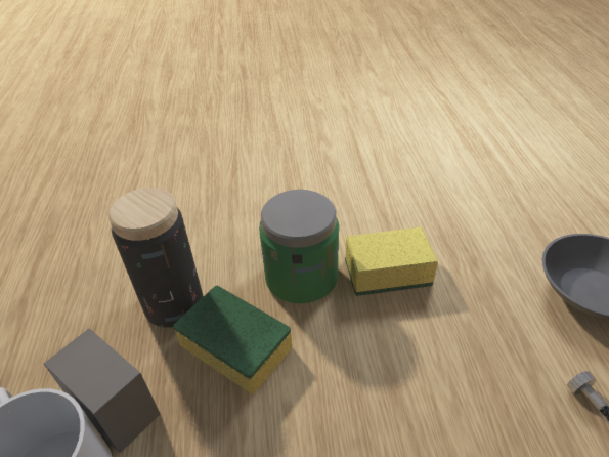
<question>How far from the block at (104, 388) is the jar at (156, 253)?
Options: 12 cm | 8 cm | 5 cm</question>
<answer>12 cm</answer>
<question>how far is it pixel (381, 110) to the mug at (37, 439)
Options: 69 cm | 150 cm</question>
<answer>69 cm</answer>
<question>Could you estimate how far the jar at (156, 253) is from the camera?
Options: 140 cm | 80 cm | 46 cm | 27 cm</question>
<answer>46 cm</answer>
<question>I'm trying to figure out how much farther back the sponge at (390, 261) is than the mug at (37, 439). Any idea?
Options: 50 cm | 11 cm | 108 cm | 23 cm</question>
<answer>11 cm</answer>
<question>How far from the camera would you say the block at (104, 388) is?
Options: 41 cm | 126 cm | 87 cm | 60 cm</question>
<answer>41 cm</answer>
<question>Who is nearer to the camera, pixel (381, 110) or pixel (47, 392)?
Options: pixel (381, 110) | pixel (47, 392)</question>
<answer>pixel (47, 392)</answer>
